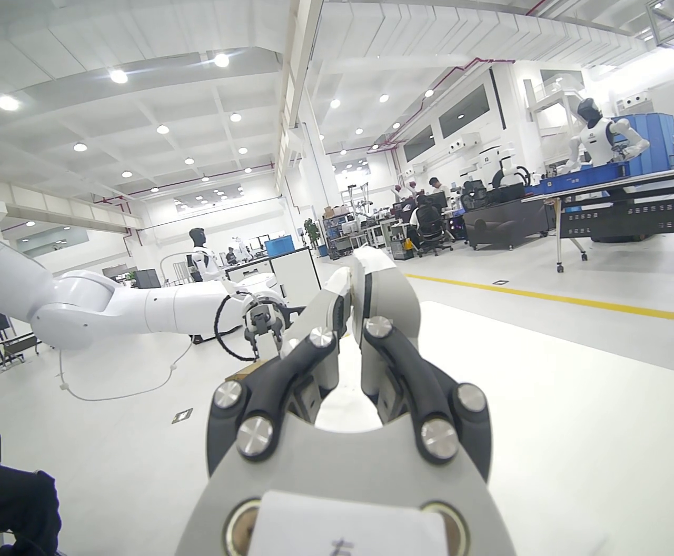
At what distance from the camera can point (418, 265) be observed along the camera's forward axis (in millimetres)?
4594

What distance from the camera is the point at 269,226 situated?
7388 millimetres

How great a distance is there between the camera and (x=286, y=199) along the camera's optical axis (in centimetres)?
734.6

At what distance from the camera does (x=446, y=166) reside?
262.01 inches

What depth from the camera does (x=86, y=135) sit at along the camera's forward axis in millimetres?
4066

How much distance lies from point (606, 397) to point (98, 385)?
13.595 feet

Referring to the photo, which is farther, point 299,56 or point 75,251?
point 75,251

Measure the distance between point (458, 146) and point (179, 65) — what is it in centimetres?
611.3

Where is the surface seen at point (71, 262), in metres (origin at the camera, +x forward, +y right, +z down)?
(5.983, -6.944, -0.142)

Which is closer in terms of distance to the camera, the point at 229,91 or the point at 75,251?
the point at 229,91

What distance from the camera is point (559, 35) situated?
12.123 ft

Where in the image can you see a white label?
(347, 520)

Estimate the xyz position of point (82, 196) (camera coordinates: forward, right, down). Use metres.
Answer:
(6.125, -6.791, -1.912)

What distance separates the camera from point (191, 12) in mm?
2557

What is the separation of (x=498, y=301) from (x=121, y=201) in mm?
9170

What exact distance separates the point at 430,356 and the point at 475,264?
3614mm

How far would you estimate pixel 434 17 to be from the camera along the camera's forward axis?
3.151m

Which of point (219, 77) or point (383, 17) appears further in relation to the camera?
point (219, 77)
